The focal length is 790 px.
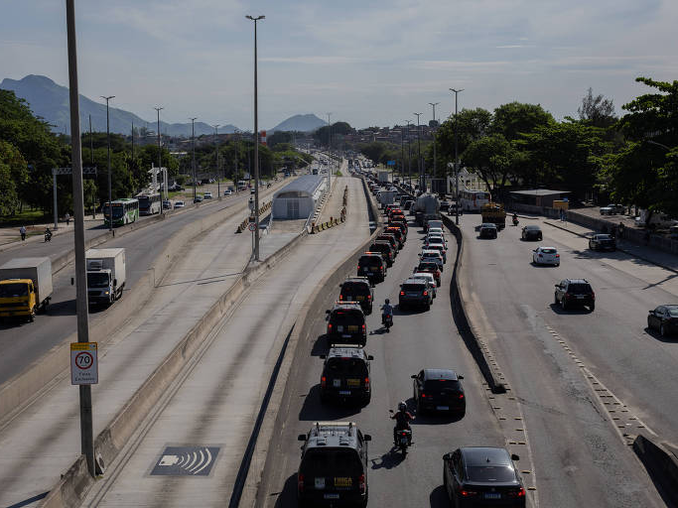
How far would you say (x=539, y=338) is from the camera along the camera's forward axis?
3746 cm

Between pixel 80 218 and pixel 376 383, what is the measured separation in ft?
49.0

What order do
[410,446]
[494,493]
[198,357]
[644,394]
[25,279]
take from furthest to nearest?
[25,279], [198,357], [644,394], [410,446], [494,493]

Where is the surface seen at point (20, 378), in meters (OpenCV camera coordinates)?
(-10.66, 4.17, 26.42)

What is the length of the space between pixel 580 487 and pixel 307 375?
13.6 m

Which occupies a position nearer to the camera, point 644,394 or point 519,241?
point 644,394

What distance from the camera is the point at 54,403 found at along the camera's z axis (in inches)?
1059

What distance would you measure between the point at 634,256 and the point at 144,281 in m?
40.4

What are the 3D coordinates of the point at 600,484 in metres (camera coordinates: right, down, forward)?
(6.38, 5.64, 19.45)

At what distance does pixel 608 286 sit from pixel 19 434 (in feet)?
131

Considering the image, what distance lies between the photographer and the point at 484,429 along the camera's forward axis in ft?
79.1

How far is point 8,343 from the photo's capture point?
1451 inches

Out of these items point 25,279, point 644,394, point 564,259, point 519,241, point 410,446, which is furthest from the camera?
point 519,241

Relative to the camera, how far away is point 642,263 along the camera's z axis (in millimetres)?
62224

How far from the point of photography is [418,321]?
1641 inches

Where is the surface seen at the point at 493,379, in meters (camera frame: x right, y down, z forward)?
(5.61, 4.55, 28.79)

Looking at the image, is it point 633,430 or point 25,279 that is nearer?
point 633,430

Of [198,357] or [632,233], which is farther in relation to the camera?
[632,233]

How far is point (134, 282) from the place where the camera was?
181ft

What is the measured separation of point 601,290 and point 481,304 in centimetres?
915

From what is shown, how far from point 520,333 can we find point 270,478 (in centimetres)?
2199

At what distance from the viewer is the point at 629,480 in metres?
19.8

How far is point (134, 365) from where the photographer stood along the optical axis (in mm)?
32558
